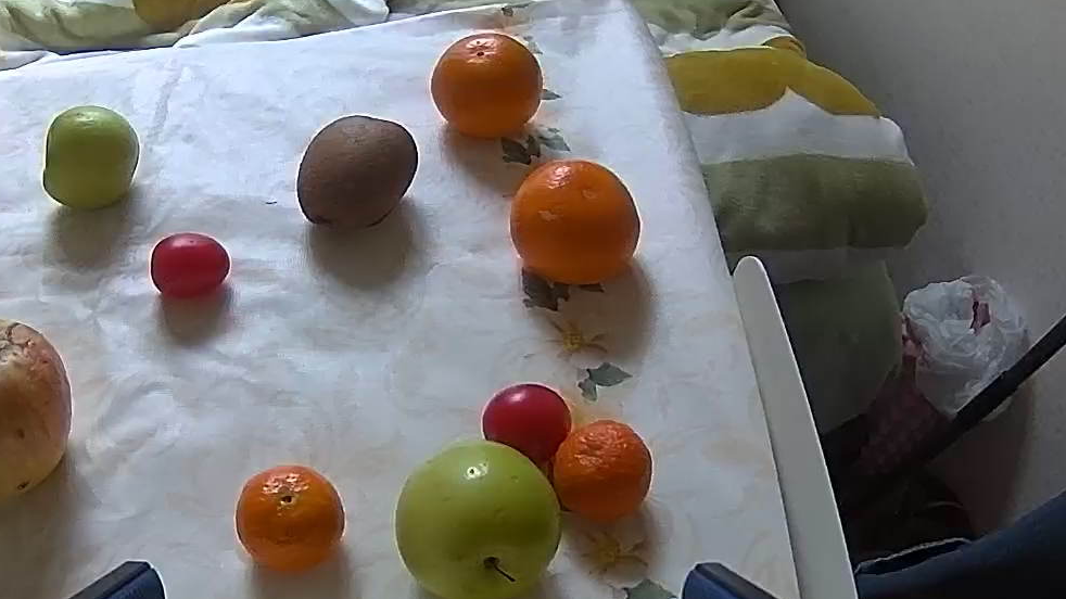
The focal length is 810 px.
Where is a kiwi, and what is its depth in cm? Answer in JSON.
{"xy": [355, 174], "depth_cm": 34.6}
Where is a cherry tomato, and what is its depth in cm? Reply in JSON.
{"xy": [187, 267], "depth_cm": 33.5}
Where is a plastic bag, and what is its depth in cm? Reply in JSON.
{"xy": [964, 326], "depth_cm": 67.6}
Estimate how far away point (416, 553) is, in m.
0.26
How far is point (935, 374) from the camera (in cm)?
68.0
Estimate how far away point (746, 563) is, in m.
0.27
